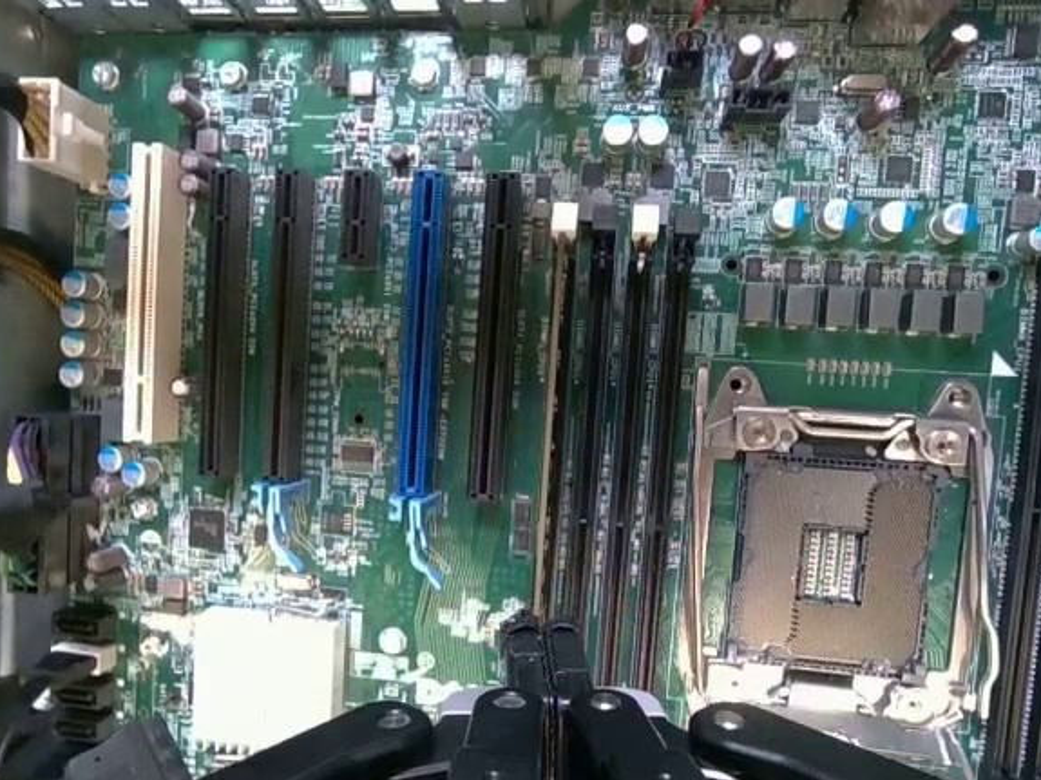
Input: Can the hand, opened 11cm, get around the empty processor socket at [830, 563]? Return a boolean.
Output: true
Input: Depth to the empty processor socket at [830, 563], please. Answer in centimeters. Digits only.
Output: 19.4
